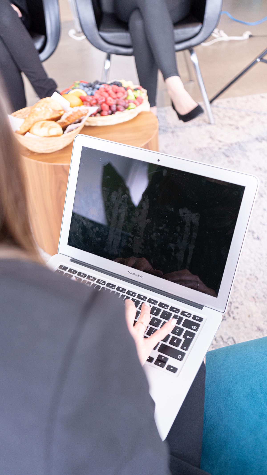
camera-to-laptop keyboard at (159, 317) distance: 0.653m
the surface at (195, 270) depth: 0.650m
farther from viewpoint the surface at (43, 176) vs the silver laptop at (158, 249): The surface at (43, 176)
